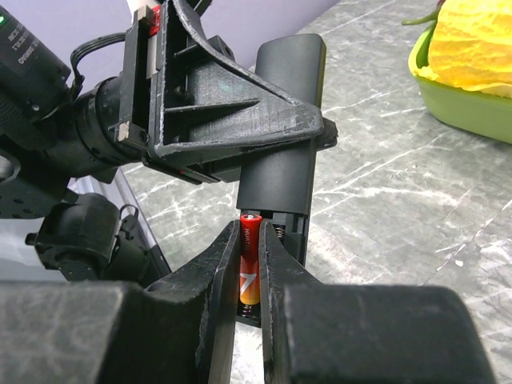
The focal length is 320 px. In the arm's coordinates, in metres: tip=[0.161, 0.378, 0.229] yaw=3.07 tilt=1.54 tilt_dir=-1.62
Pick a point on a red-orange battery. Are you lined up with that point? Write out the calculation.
Red-orange battery: at (250, 222)
Going straight down, the gripper lands at: (250, 229)
Error right in the picture ≈ 0.003 m
Error up in the picture ≈ -0.002 m
Picture right, in the arm's axes = (cos(yaw), sin(yaw)) = (cos(3.07), sin(3.07)) = (-0.997, 0.072)
Picture up, in the arm's axes = (-sin(yaw), cos(yaw)) = (-0.072, -0.997)
Move = error right × picture right + error up × picture up = 0.003 × (-0.997, 0.072) + (-0.002) × (-0.072, -0.997) = (-0.003, 0.002) m
Target = tip + move = (0.161, 0.378) + (-0.003, 0.002) = (0.158, 0.380) m
Distance to move = √((-0.003)² + 0.002²) = 0.004 m
Lined up (within 0.02 m)? 0.004 < 0.02, so yes
